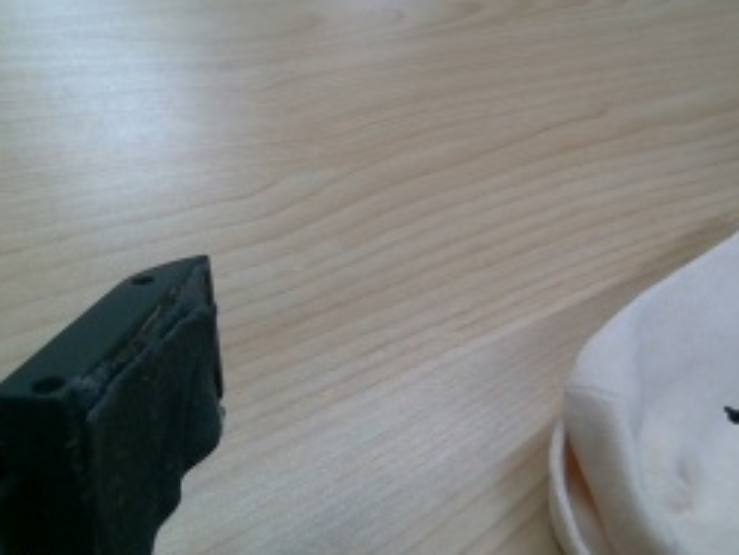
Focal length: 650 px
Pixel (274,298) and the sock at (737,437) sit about 0.123 m from each other.
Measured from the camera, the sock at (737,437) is 0.153 m away.
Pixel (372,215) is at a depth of 0.200 m.
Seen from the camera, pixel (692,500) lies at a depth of 0.138 m.
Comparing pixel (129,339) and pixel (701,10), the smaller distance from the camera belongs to pixel (129,339).
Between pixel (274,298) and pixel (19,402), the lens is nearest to pixel (19,402).
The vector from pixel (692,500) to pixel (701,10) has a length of 0.362 m.
